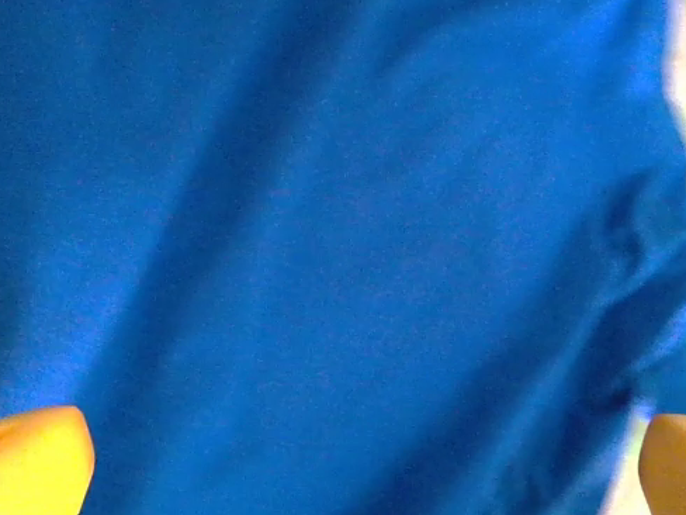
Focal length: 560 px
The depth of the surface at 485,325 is 24.3cm.
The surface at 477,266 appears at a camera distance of 23.8cm.
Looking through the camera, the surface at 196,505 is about 16.2cm away.
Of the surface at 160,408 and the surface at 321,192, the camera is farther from the surface at 321,192.
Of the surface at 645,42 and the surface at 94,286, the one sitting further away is the surface at 645,42.
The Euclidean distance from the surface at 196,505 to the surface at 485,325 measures 13.9cm.
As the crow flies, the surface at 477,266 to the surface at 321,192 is 9.1cm.
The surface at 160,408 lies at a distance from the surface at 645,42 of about 29.0cm.
